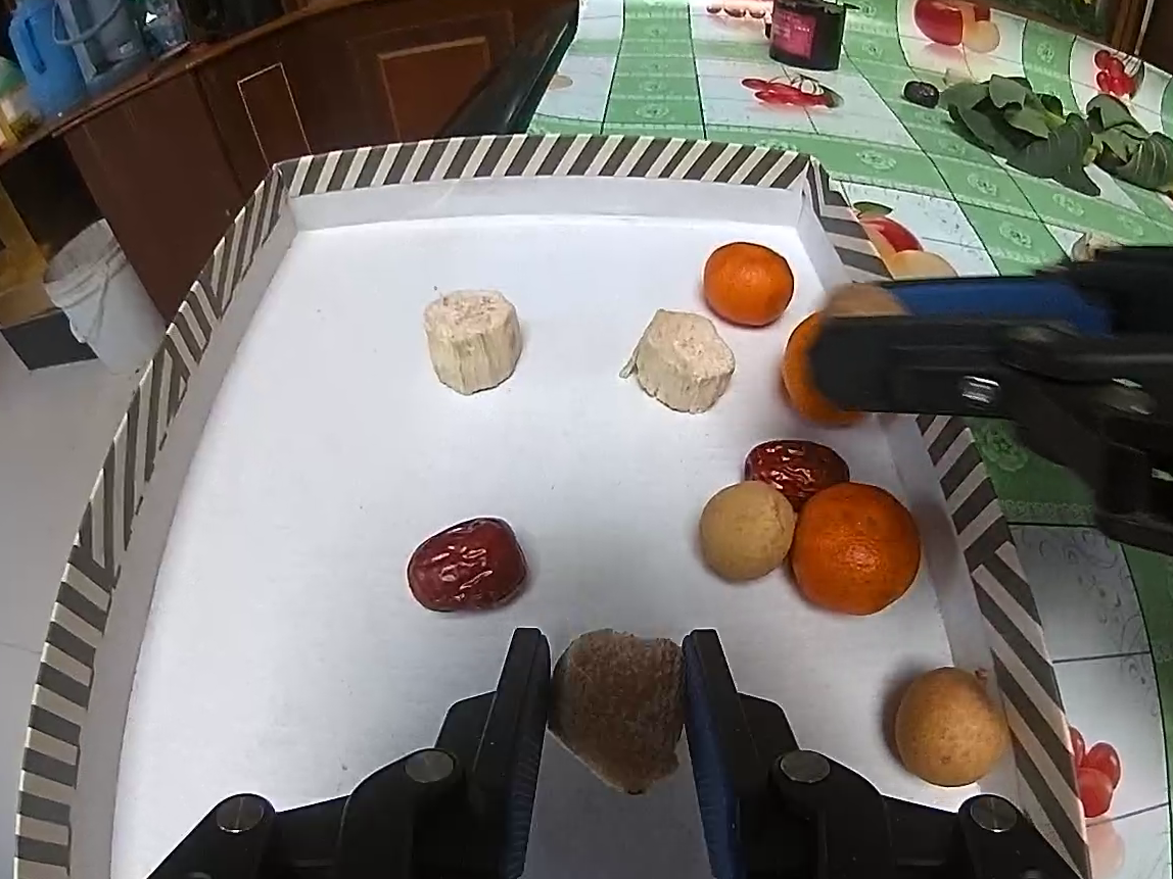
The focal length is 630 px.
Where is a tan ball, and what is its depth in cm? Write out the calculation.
Location: (748, 531)
Edge pixels: (746, 481), (746, 581)
Apparent size = 581 - 481 = 100 px
Real size ≈ 2.4 cm
Depth = focal length · real size / apparent size = 630 · 2.4 / 100 = 15.1 cm
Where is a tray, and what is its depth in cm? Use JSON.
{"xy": [232, 611], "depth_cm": 14.4}
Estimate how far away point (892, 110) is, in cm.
34.7
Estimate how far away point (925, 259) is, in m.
0.244
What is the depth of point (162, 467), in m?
0.149
